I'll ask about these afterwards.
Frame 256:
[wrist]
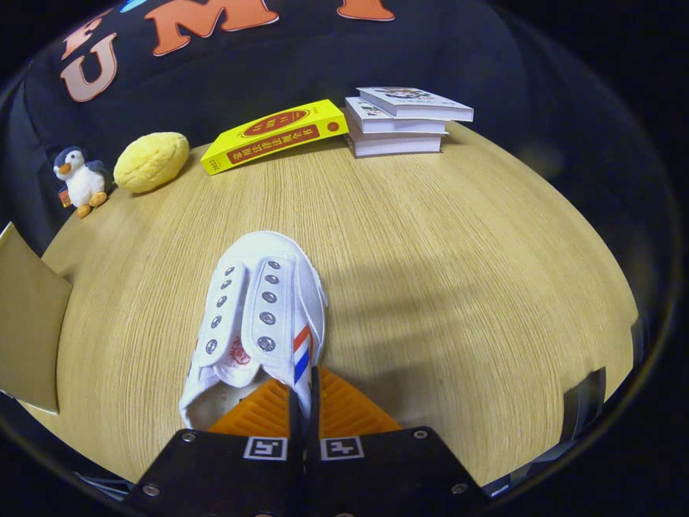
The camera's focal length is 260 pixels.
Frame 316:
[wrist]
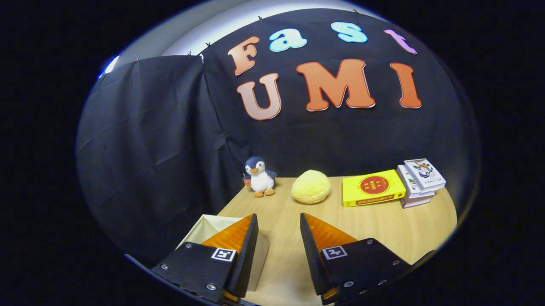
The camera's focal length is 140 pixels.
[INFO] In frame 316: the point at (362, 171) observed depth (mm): 678
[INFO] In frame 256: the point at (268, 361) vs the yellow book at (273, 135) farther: yellow book at (273, 135)
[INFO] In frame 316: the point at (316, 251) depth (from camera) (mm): 73
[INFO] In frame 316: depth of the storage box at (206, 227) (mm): 339
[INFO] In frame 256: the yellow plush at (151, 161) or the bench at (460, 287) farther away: yellow plush
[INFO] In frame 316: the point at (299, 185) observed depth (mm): 548
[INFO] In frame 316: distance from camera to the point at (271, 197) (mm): 634
